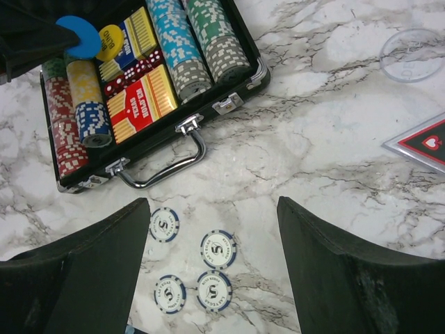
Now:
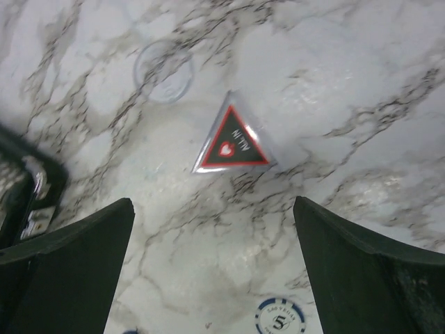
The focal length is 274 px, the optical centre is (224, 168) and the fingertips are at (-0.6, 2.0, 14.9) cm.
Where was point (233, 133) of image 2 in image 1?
out of view
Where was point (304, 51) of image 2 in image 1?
out of view
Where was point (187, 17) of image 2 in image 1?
out of view
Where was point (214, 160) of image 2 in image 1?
[413, 145]
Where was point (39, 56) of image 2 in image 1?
out of view
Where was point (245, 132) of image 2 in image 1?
out of view
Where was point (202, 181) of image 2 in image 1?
[383, 156]
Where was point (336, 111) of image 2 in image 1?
out of view
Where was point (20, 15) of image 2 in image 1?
out of view
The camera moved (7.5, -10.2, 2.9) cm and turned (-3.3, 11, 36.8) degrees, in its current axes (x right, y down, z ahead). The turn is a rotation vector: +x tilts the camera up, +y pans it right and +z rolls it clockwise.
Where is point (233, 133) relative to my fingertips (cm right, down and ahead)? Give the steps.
In image 1: out of view, so can't triangulate
Estimated depth ≈ 20.8 cm
Right of the camera = (x - centre x) · depth / focal length = (233 - 224) · 20.8 / 274 = 0.7 cm
Down from the camera = (y - centre y) · depth / focal length = (133 - 168) · 20.8 / 274 = -2.7 cm
Offset = (right, down, depth) - fingertips = (0.7, -2.7, 20.8) - (-0.6, 2.0, 14.9) = (1.3, -4.7, 5.9) cm
Is that point where the fingertips would close? no
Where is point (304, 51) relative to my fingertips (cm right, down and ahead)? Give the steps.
In image 1: out of view, so can't triangulate
Estimated depth ≈ 19.8 cm
Right of the camera ≈ 5.9 cm
Down from the camera ≈ -8.6 cm
Offset = (right, down, depth) - fingertips = (5.9, -8.6, 19.8) - (-0.6, 2.0, 14.9) = (6.5, -10.6, 4.9) cm
Is that point where the fingertips would close? no
